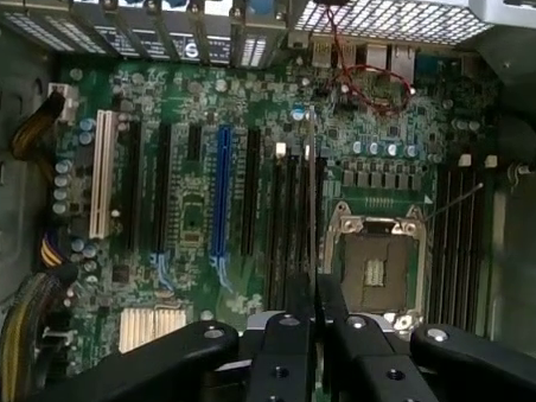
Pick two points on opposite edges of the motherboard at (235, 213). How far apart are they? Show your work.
Real size ≈ 27.7 cm
Edge pixels: (52, 215), (434, 212)
Size in pixels = √((434 - 52)² + (215 - 212)²) = 382 px
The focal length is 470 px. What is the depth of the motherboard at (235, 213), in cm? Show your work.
Depth = focal length × real size / size in pixels = 470 × 27.7 / 382 = 34.1 cm
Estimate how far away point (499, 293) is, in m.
0.347
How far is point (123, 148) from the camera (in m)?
0.328
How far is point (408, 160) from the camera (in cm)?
35.1
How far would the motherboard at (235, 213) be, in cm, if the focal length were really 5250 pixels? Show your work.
Depth = focal length × real size / size in pixels = 5250 × 27.7 / 382 = 380.7 cm
